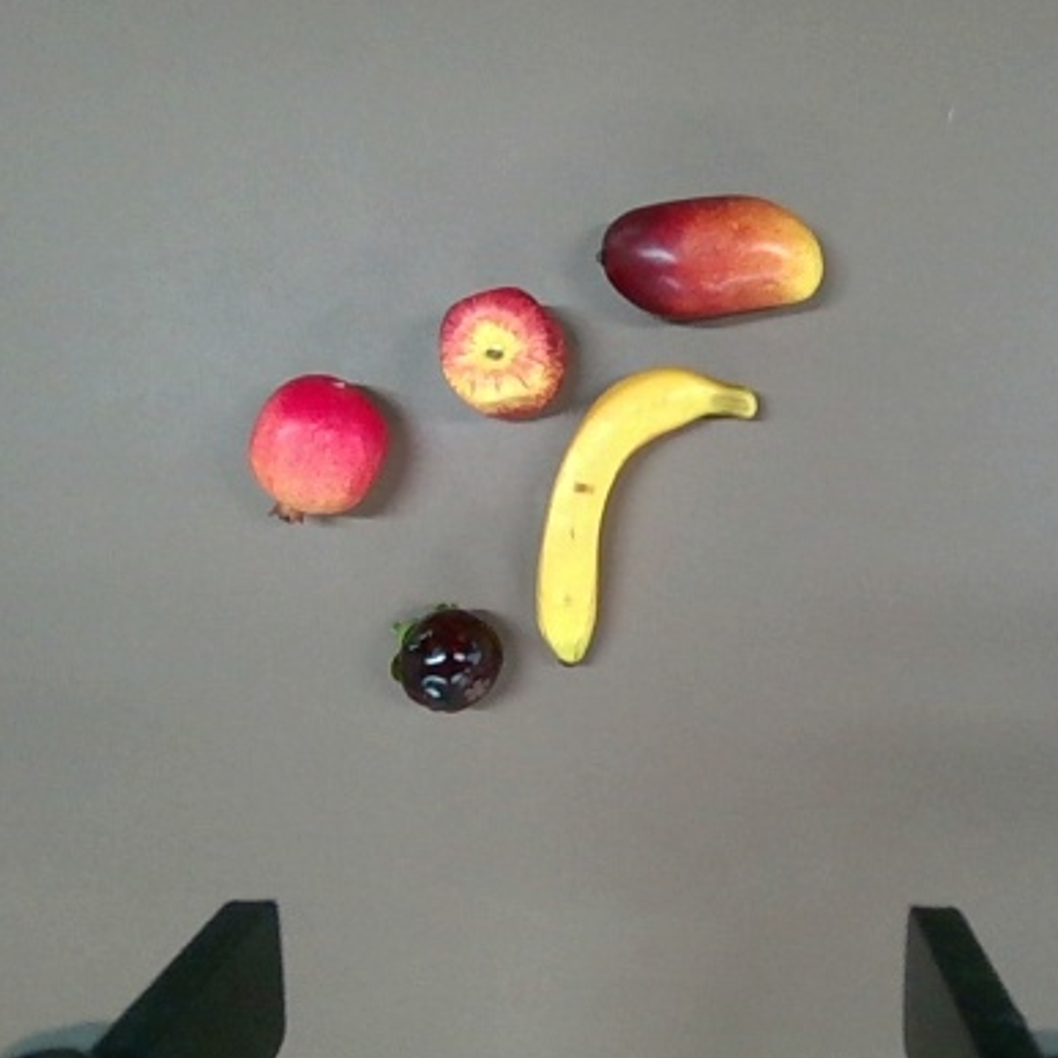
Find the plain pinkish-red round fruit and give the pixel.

column 318, row 446

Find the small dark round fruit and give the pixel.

column 449, row 657

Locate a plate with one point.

Not in frame

